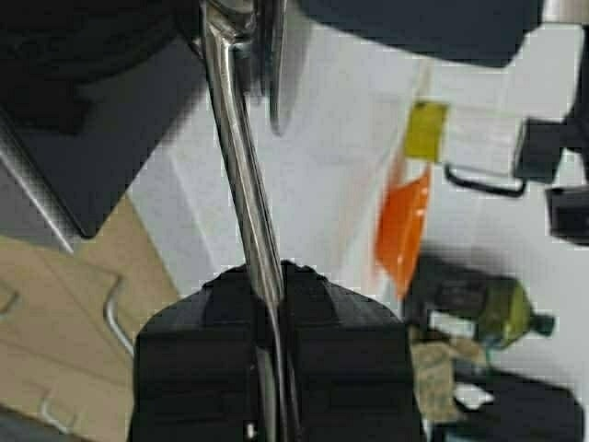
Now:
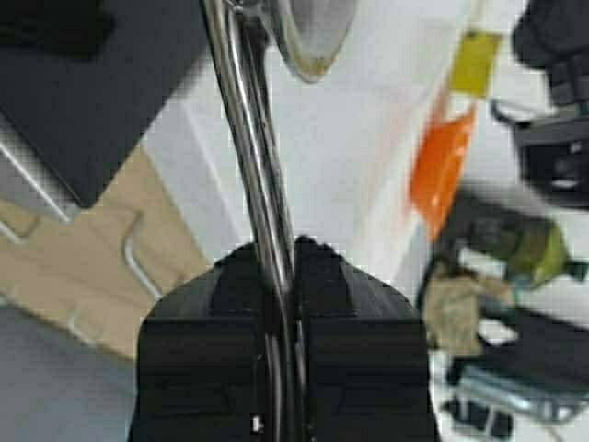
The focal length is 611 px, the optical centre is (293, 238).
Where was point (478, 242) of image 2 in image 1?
[446, 304]
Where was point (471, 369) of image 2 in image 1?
[449, 436]
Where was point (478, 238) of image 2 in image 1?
[446, 299]
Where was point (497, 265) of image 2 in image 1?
[467, 326]
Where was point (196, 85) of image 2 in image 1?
[180, 134]
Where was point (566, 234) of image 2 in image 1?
[529, 293]
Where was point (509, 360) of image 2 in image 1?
[486, 425]
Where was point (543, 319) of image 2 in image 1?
[514, 377]
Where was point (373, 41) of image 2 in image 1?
[332, 107]
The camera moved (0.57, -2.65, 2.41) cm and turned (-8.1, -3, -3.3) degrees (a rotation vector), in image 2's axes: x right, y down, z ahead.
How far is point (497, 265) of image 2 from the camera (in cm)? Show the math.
Same point in image 1: (467, 326)
Lens distortion: small
With the camera's turn undone = (467, 326) rotated by (8.1, 3, 3.3) degrees = (497, 251)
Disparity in y = 251 - 265 = -14 px
Pixels from centre = 251 - 238 = 13 px
Depth = (focal length · move down - pixels from centre · move ahead) / disparity = (611 · (-2.65) - 13 · 2.41) / (-14) = (-1619.15 - 31.33) / (-14) = -1650.48 / (-14) = 117.9 cm
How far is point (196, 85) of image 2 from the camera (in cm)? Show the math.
Same point in image 1: (180, 134)
Lens distortion: small
With the camera's turn undone = (180, 134) rotated by (8.1, 3, 3.3) degrees = (218, 38)
Disparity in y = 38 - 85 = -47 px
Pixels from centre = 38 - 238 = -200 px
Depth = (focal length · move down - pixels from centre · move ahead) / disparity = (611 · (-2.65) - (-200) · 2.41) / (-47) = (-1619.15 - (-482)) / (-47) = -1137.15 / (-47) = 24.2 cm
